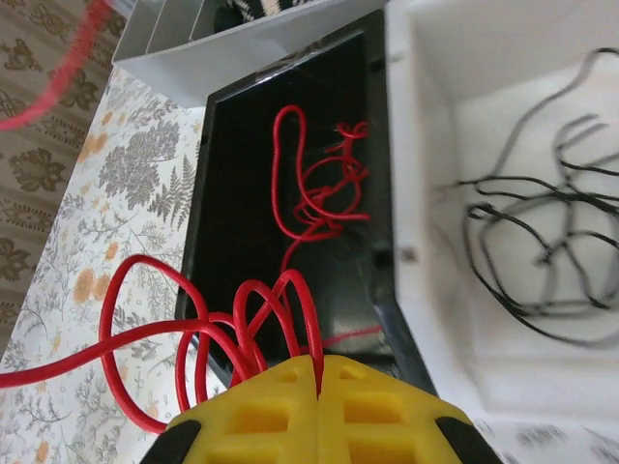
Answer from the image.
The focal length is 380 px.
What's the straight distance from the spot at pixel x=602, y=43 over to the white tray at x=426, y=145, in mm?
About 105 mm.

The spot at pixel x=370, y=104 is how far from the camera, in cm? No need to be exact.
About 16 cm from the camera.

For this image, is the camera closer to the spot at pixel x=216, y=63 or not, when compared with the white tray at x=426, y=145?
No.

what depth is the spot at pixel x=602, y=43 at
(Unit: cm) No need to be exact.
17 cm.

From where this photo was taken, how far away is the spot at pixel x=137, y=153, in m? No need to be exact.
Its depth is about 0.44 m.

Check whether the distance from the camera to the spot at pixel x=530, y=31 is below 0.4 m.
Yes.

